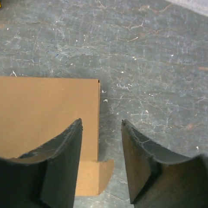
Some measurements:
L/R offset to the paper box @ (34, 112) from the tips in cm? Format: JSON Use signs: + is right. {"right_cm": -13.9}
How far ahead, along the approach direction, is the paper box @ (34, 112) from the gripper fingers in cm? Format: JSON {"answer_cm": 12.4}
